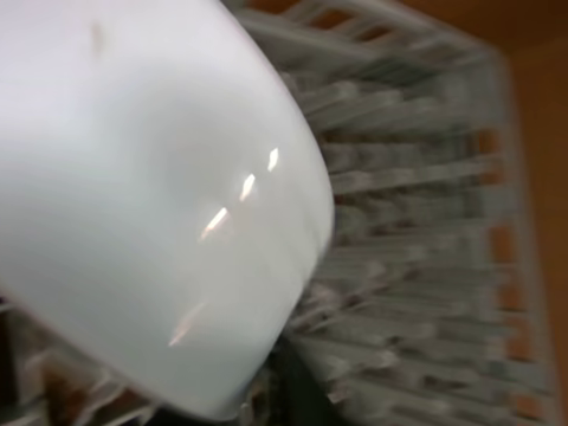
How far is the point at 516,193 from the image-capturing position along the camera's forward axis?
434mm

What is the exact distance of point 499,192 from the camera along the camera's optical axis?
0.439m

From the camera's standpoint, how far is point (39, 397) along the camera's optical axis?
0.589 feet

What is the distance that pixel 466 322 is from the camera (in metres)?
0.431

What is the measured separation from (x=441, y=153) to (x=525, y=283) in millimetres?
163

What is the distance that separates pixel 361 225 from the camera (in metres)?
0.362

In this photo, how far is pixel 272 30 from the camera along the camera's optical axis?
0.244m

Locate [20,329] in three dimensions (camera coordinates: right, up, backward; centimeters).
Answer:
(-13.1, -5.8, -17.8)

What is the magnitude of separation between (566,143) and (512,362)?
0.314 meters

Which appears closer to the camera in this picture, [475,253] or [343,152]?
[343,152]

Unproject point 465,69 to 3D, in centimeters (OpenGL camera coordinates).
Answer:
(18.3, 14.6, -40.4)

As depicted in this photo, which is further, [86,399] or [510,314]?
[510,314]

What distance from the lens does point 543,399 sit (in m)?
0.410

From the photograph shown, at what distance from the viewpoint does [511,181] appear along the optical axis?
1.429ft

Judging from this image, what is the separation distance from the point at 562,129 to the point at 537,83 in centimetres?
7.5

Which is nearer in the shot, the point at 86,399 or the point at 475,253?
the point at 86,399

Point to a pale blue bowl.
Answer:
[111, 178]

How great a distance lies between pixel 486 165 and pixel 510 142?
0.032 metres
